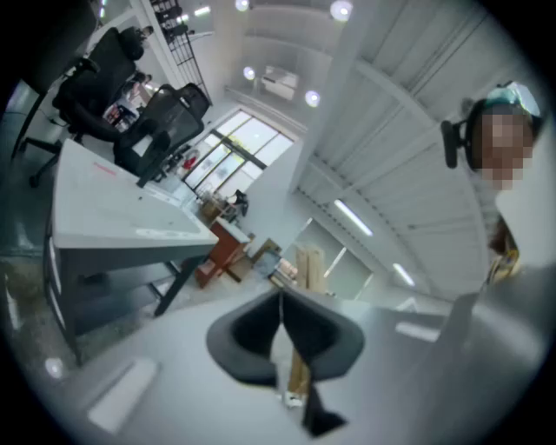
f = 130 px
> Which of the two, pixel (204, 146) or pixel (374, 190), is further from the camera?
pixel (204, 146)
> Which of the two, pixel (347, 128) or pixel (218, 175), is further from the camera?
pixel (218, 175)
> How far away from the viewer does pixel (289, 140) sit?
15.3 ft
